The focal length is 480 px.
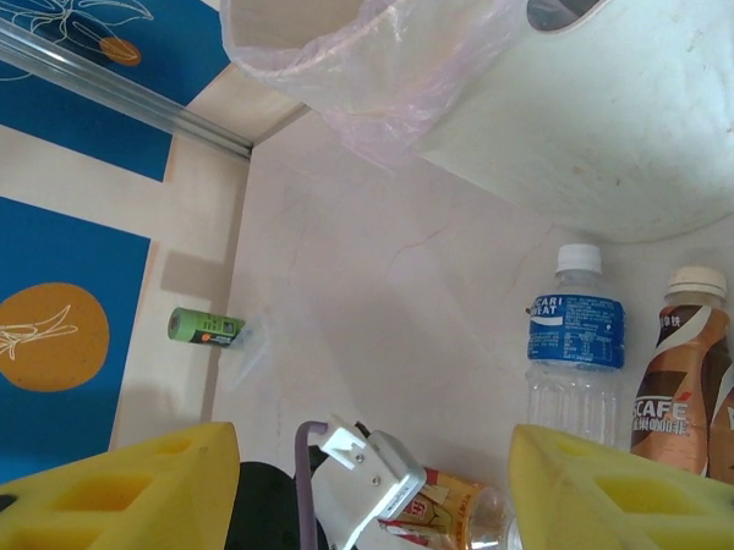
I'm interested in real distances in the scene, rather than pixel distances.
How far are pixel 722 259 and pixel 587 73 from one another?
0.718ft

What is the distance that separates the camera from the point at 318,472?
12.82 inches

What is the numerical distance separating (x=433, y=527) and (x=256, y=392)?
401 millimetres

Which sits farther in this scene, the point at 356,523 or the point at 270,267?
the point at 270,267

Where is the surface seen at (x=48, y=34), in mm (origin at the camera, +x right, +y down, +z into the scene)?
(-483, -364, 721)

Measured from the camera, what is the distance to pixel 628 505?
0.238 feet

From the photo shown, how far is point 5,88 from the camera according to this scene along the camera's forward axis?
0.71 meters

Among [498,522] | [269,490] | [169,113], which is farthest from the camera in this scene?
[169,113]

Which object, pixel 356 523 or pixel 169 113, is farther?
pixel 169 113

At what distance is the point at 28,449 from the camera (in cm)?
66.5

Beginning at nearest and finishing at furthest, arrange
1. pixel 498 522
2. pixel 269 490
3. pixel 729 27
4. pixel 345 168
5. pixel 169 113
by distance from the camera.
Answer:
pixel 729 27, pixel 269 490, pixel 498 522, pixel 345 168, pixel 169 113

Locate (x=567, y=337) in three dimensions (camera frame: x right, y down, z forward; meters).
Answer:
(0.135, 0.042, 0.323)

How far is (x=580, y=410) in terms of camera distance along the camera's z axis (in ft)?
1.03

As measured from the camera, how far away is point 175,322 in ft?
2.33

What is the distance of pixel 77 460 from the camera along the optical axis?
704 millimetres

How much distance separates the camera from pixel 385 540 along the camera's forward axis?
1.529ft

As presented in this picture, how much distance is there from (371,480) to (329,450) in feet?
0.11

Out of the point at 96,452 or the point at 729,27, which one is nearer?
the point at 729,27

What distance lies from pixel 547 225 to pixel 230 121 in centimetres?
68.9

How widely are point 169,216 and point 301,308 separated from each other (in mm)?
360

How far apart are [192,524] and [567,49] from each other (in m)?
0.18

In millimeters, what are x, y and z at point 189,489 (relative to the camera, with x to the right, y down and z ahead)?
(-27, 32, 71)

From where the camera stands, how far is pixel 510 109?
7.69 inches
